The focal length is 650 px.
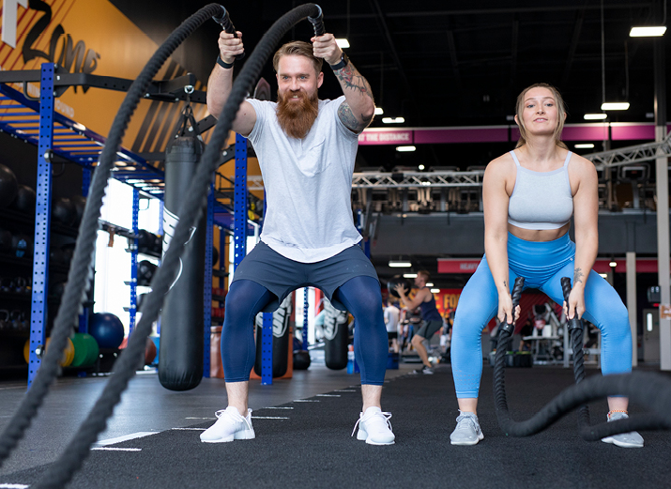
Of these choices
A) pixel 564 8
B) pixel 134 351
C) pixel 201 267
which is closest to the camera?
pixel 134 351

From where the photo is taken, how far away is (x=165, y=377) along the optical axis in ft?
12.1

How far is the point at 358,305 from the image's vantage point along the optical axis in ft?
7.27

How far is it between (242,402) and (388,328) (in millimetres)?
10842

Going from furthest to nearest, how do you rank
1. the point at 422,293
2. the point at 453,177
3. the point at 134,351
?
1. the point at 453,177
2. the point at 422,293
3. the point at 134,351

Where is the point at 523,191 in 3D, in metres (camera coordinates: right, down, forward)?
(0.65, -0.18, 2.28)

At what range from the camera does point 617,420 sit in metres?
1.22

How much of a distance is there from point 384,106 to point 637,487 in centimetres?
1556

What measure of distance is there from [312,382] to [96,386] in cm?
198

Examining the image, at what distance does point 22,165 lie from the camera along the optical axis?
748 cm

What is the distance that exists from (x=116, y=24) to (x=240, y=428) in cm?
835

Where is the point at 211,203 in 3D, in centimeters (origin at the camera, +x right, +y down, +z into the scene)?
(-140, -47, 741)

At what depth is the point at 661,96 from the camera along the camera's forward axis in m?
11.8

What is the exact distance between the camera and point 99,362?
7781 millimetres

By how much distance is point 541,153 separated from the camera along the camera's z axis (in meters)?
2.31

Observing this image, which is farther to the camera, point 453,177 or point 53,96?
point 453,177

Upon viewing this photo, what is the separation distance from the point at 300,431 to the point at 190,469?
83 centimetres

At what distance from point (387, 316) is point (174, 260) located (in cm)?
1281

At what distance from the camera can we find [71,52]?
26.5ft

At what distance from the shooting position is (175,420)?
2.91m

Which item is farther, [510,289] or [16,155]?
[16,155]

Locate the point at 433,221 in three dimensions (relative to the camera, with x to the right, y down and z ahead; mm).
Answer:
(2222, -513, 14899)

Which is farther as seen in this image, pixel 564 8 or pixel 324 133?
pixel 564 8
